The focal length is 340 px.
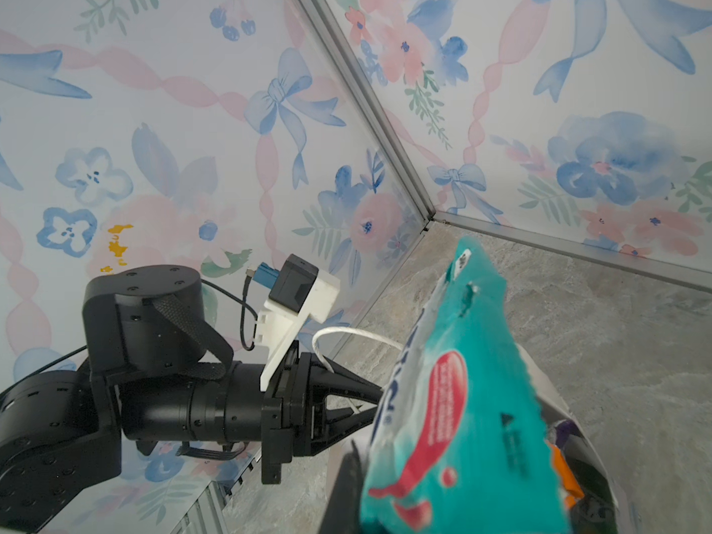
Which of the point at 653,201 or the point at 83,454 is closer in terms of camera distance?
the point at 83,454

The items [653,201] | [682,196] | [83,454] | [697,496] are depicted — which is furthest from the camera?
[653,201]

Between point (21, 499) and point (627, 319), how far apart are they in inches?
24.18

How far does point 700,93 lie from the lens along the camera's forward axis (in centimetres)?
30.9

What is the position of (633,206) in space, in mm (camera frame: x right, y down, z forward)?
(376, -76, 438)

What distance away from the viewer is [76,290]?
1.596 feet

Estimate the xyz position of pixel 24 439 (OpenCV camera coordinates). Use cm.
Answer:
(-19.7, 9.7, 21.0)

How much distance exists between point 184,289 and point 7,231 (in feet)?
1.188

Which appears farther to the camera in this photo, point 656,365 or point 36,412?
point 656,365

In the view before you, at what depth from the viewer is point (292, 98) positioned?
1.962ft

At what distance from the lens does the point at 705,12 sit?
0.273m

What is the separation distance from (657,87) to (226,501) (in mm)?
878

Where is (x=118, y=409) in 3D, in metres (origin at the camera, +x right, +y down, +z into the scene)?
(-0.170, 0.096, 0.250)

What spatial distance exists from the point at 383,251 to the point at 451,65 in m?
0.399

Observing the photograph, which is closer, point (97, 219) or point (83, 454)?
point (83, 454)

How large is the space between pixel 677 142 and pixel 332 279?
401 mm

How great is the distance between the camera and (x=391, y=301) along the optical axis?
0.704 meters

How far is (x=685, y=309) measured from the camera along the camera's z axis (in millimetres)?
400

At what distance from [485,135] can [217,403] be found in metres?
0.511

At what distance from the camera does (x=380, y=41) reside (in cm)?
54.9

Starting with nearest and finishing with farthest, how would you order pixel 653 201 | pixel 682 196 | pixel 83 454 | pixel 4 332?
pixel 83 454, pixel 682 196, pixel 653 201, pixel 4 332

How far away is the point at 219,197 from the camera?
56.6cm

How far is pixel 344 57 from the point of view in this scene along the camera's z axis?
1.995 feet
